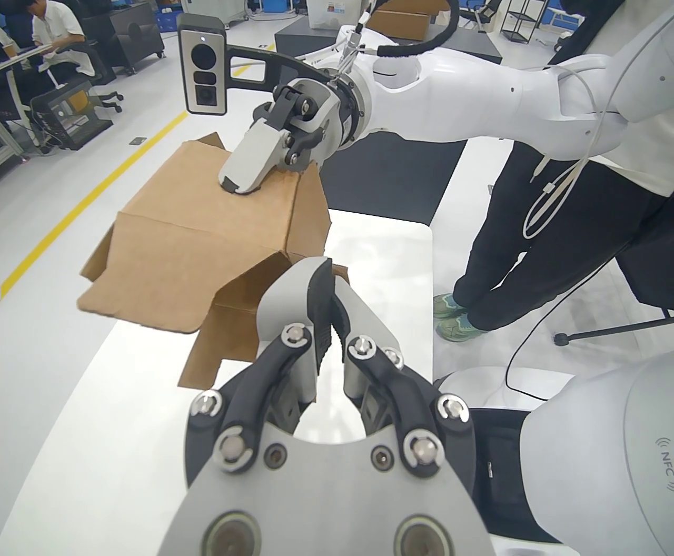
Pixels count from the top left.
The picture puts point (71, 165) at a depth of 192cm.
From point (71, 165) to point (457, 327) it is 306cm.
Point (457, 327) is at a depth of 116cm.
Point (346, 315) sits 10cm from the camera.
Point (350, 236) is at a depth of 59cm.
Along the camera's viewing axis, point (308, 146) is 18cm out.
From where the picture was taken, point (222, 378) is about 42cm away.
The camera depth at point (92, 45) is 258cm.
